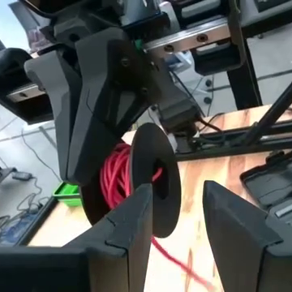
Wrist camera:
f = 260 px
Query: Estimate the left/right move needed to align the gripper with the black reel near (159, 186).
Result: From here, 9 mm left.
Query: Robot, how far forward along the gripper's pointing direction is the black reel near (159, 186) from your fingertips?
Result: The black reel near (159, 186): 47 mm.
